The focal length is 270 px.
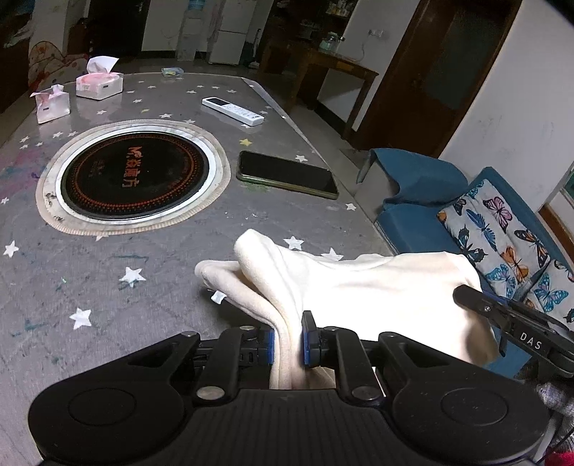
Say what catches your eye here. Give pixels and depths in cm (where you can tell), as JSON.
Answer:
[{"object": "metal ring", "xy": [134, 174]}, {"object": "cream-white soft cloth garment", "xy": [358, 286], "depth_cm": 18.2}, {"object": "white remote control", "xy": [232, 110], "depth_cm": 51.4}, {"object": "butterfly-print cushion", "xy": [501, 232], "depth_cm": 106.0}, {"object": "grey star-patterned bench", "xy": [107, 269], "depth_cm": 22.3}, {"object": "black smartphone", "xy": [287, 174], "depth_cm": 40.6}]

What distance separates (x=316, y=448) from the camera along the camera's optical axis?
43mm

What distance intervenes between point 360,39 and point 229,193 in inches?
105.45

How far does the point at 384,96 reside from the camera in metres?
1.915

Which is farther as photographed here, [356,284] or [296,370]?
[356,284]

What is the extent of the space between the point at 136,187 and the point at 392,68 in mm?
2319

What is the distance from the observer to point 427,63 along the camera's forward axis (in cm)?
160.7

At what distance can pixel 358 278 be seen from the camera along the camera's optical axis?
0.187 m

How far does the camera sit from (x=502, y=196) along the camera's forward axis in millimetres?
1103

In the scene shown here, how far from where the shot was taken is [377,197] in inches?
45.11

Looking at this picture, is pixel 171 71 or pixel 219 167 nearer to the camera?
pixel 219 167

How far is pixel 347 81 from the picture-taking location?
2.239m

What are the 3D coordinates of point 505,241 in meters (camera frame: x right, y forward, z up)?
(1.126, 1.040, 0.054)

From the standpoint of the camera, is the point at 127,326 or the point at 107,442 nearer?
the point at 107,442

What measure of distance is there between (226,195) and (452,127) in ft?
6.017

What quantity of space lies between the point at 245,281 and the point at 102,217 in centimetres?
23.7

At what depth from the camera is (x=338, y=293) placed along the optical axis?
0.574 feet

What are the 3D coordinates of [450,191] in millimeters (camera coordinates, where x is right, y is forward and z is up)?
(853, 1188, 317)
